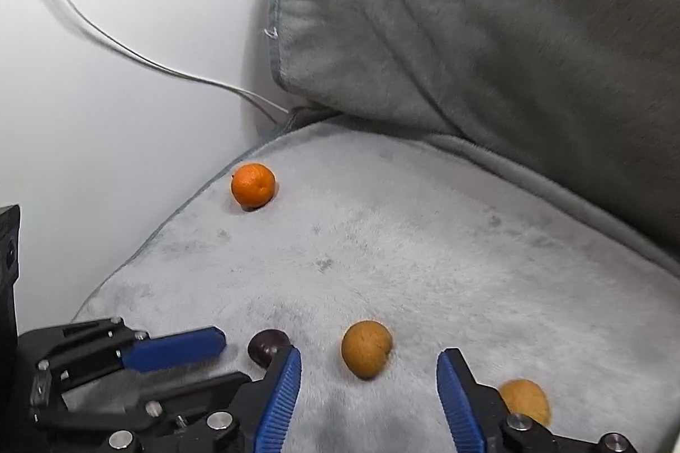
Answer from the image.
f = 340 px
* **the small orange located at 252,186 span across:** 4cm
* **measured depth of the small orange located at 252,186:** 26cm
